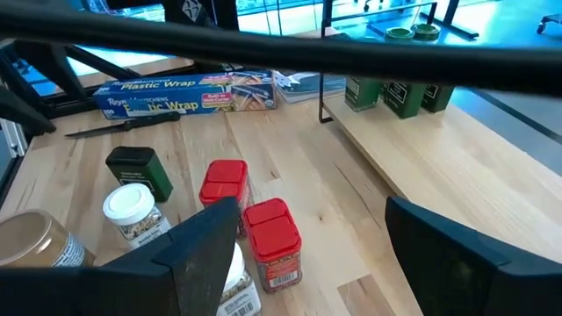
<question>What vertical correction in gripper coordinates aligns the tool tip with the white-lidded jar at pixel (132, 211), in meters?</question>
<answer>It's 0.085 meters down in the gripper's frame.</answer>
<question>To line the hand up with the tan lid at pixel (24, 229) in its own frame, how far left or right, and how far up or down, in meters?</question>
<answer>It's 0.249 meters left and 0.093 meters down.</answer>
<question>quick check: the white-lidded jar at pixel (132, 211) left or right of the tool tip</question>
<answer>Left, judging by the image.</answer>
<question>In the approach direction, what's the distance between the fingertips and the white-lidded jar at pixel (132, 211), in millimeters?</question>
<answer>140 millimeters forward.</answer>
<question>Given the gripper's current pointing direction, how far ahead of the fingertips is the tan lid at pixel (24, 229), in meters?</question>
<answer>0.121 meters along the approach axis.</answer>
